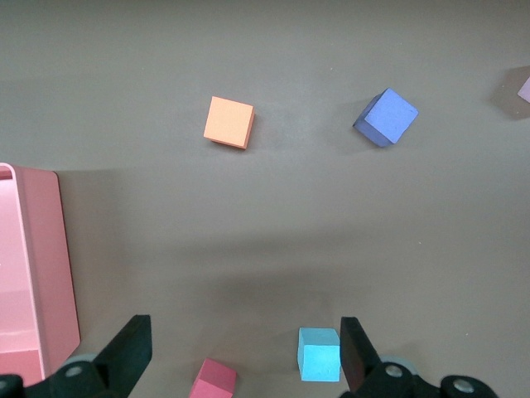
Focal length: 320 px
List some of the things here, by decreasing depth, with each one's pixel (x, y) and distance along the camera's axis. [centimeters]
dark pink cube: [214, 379]; 50.9 cm
light blue cube: [318, 354]; 49.2 cm
blue cube: [384, 120]; 45.6 cm
orange cube: [228, 122]; 45.2 cm
pink bin: [39, 326]; 43.4 cm

